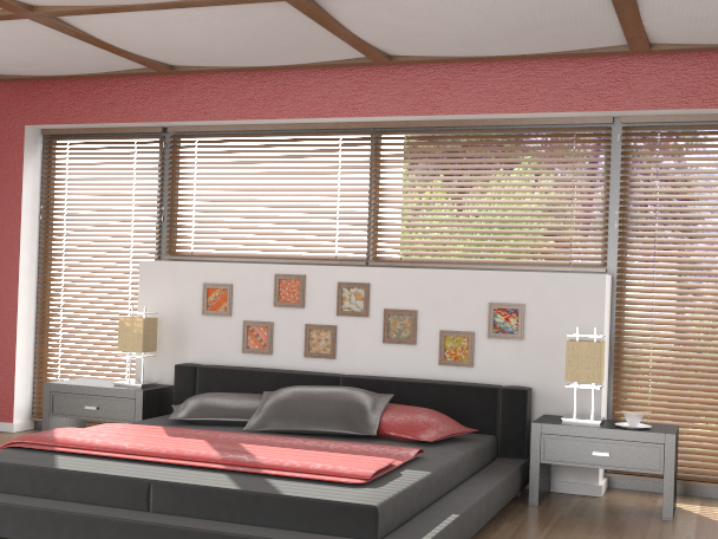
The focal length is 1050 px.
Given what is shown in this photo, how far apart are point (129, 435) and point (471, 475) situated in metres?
1.66

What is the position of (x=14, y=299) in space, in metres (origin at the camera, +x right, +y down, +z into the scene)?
(-2.36, 0.21, 7.08)

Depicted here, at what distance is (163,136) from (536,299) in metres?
2.77

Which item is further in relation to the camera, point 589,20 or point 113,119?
point 113,119

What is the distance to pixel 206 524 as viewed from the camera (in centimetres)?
383

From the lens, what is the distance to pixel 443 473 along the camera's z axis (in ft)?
15.0

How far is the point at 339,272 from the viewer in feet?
20.4

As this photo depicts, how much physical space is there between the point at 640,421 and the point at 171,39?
3303 mm

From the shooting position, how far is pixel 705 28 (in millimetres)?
4950

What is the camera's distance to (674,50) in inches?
216

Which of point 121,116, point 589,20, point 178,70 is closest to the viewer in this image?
point 589,20

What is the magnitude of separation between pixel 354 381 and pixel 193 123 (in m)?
2.06

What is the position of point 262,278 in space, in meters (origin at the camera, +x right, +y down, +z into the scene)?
(-0.59, 0.05, 6.38)

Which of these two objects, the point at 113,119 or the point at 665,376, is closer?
the point at 665,376

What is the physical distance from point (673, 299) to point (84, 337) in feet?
12.6

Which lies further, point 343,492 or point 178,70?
point 178,70

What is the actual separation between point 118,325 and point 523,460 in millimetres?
2550

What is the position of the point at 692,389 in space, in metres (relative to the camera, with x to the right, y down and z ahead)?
(1.83, 0.66, 5.82)

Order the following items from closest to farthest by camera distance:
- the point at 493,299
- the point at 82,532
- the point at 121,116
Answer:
the point at 82,532 < the point at 493,299 < the point at 121,116

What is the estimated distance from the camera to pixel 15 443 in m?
4.61

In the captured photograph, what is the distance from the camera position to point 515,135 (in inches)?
244

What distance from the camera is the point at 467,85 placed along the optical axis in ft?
20.0

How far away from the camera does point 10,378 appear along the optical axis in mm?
7082
